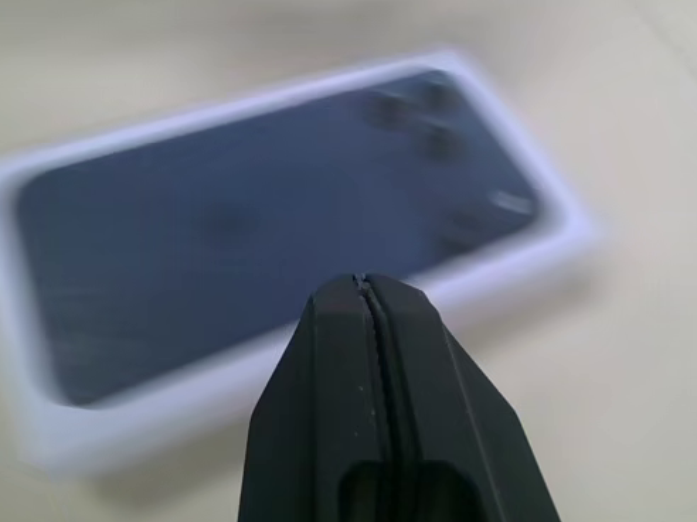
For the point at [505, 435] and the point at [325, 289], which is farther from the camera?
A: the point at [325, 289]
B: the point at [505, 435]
A

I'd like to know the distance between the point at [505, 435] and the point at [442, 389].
0.8cm

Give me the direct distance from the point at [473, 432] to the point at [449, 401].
0.4cm

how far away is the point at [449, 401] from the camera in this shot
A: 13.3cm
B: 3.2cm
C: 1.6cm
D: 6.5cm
D

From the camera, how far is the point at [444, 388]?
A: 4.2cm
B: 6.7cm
B

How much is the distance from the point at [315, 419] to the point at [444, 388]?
1.6cm

